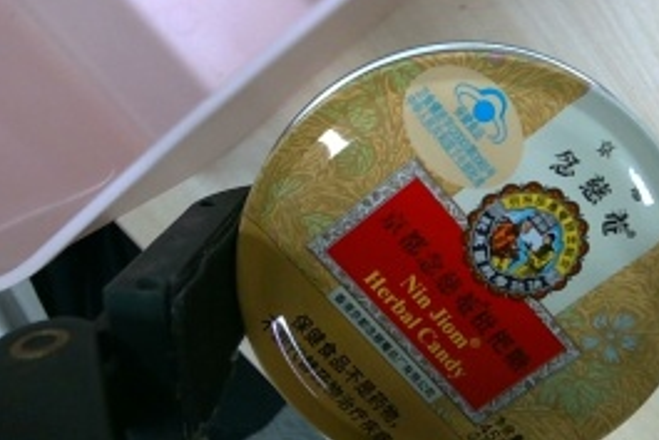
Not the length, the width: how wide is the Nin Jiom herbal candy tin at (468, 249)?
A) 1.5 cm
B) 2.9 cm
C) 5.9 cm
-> C
